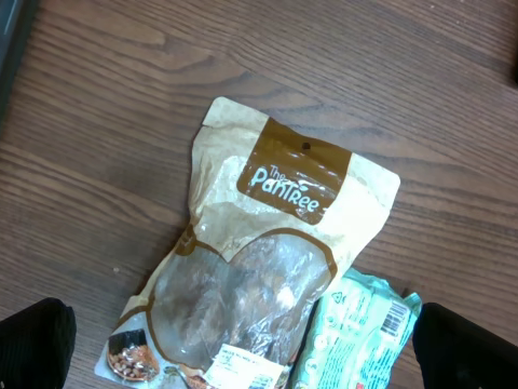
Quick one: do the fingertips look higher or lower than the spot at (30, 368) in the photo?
higher
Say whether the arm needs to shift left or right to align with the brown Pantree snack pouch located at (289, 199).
right
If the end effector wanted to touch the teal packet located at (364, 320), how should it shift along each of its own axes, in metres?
right 0.096 m / down 0.133 m / forward 0.129 m
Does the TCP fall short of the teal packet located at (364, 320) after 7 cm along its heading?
yes
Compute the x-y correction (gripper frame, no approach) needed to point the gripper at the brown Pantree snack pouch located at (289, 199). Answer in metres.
right 0.036 m / down 0.041 m
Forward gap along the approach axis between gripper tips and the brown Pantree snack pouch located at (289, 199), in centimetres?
15.4 cm
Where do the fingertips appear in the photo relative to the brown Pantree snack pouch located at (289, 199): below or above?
below
